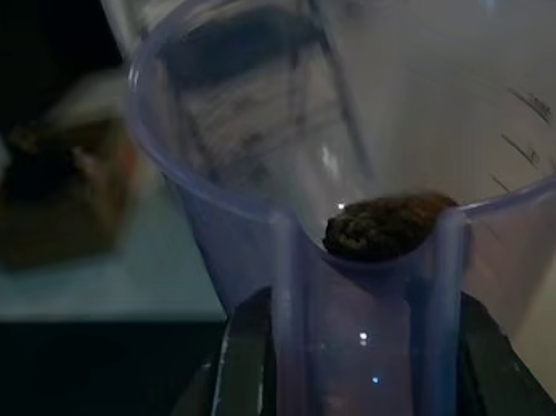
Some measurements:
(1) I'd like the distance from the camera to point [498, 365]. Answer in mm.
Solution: about 75 mm
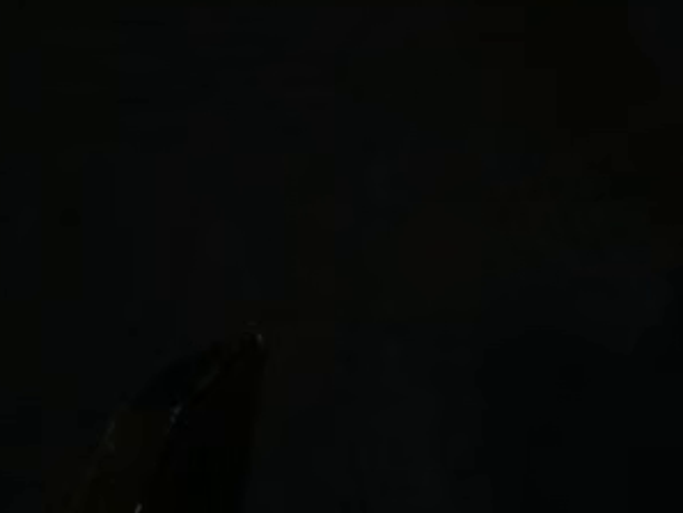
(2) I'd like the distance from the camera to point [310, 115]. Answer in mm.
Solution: about 470 mm
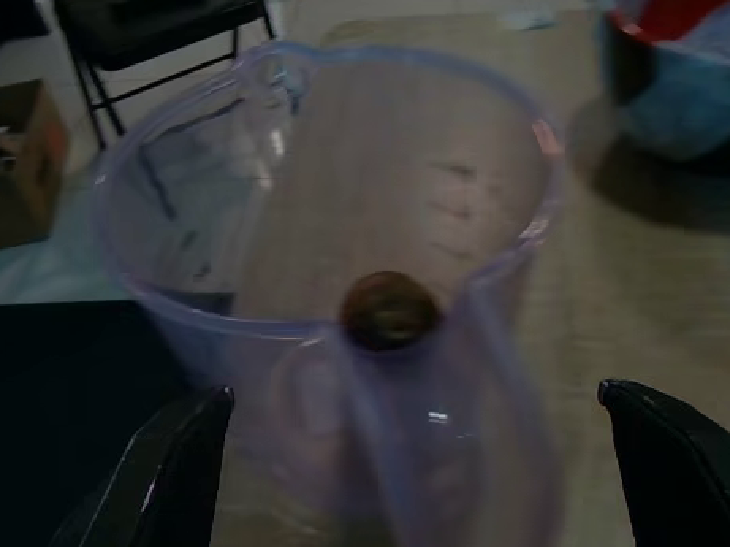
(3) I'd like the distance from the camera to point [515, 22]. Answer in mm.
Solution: about 440 mm
